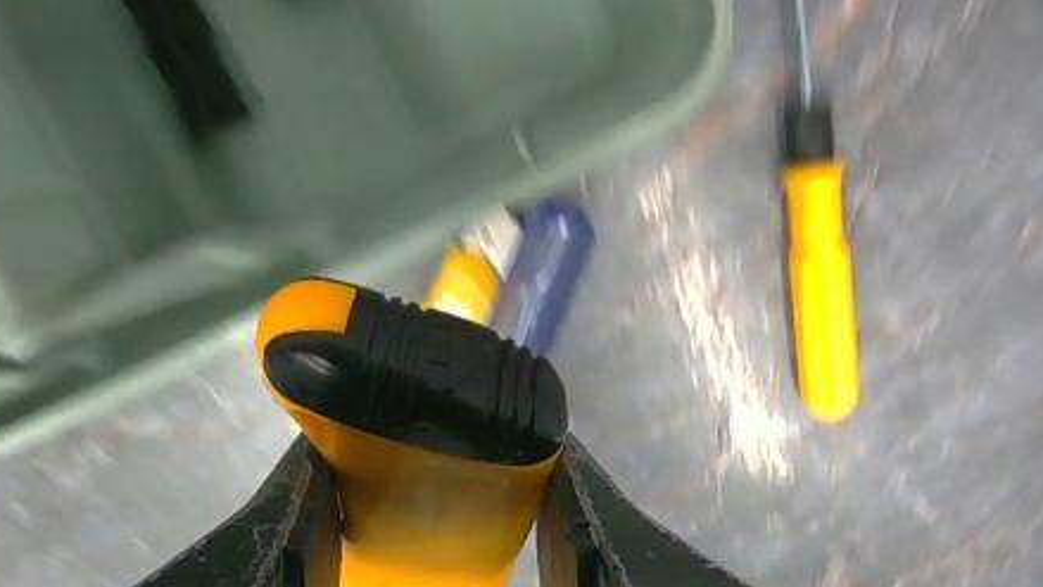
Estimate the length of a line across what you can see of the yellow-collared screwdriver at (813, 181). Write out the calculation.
Physical size ≈ 1.7 cm
Endpoints: (785, 184), (841, 179)
Size in pixels = √((841 - 785)² + (184 - 179)²) = 56 px
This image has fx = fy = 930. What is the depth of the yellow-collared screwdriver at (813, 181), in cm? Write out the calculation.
Distance from the camera = focal length × physical size / size in pixels = 930 × 1.7 / 56 = 28.2 cm
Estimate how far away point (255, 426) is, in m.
0.337
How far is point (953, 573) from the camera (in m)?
0.322
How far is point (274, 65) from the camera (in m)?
0.300
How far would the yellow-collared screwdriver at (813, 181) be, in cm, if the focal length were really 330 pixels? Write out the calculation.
Distance from the camera = focal length × physical size / size in pixels = 330 × 1.7 / 56 = 10.0 cm
